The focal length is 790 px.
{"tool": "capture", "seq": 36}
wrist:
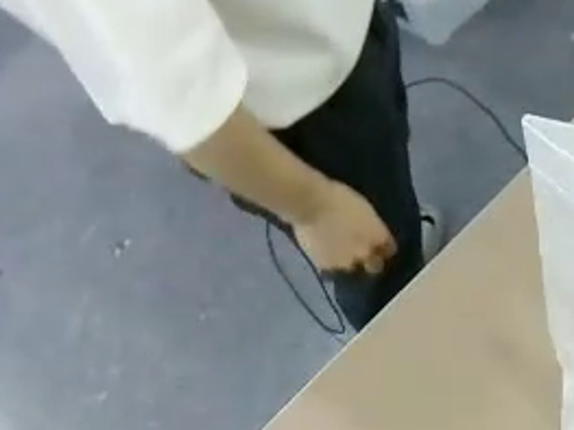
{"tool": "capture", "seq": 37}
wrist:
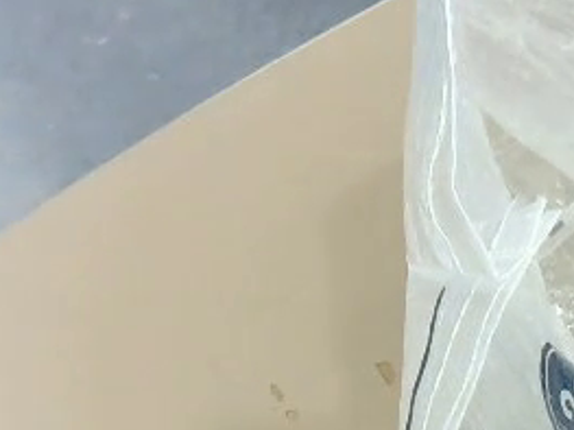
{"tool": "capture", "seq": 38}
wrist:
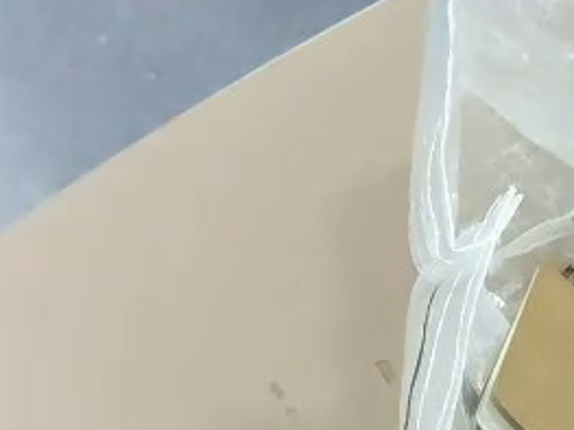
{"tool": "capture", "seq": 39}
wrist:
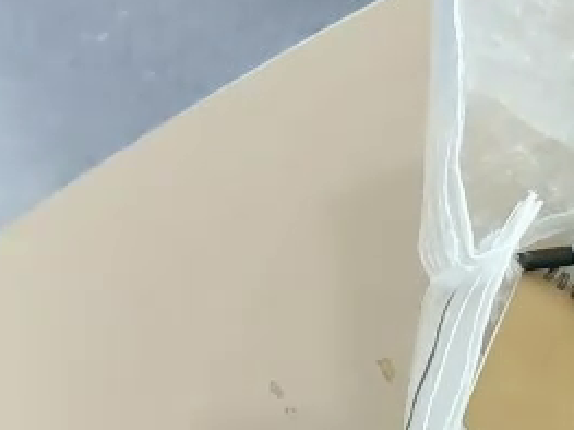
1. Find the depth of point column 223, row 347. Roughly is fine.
0.4 metres
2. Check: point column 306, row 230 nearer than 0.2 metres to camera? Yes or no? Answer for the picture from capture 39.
no
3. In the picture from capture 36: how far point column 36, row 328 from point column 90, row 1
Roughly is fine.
1.4 metres
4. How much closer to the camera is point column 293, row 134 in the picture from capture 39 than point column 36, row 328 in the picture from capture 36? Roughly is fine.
1.3 metres
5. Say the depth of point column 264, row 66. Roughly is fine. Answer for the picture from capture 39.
0.5 metres
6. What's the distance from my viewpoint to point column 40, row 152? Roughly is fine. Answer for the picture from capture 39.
1.5 metres
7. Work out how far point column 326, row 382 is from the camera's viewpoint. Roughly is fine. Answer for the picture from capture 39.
0.4 metres
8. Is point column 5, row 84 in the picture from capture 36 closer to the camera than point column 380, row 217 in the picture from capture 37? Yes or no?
no
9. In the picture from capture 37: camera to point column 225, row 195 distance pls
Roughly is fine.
0.4 metres
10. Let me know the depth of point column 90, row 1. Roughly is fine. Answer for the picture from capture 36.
0.5 metres
